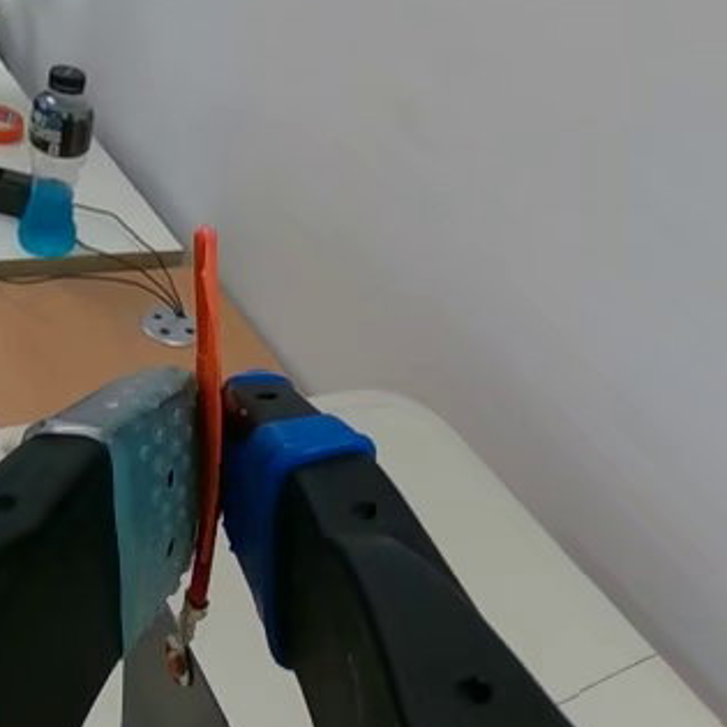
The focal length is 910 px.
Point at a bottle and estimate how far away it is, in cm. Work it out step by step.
Location: (61, 125)
Opposite edges: (42, 254), (69, 67)
Size in the image = √((69 − 42)² + (254 − 67)²) = 189 px
True size ≈ 22.0 cm
Distance = focal length × true size / size in the image = 910 × 22.0 / 189 = 105.9 cm
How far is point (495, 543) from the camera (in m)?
0.604
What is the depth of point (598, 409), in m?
0.721
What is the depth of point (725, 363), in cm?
63.3
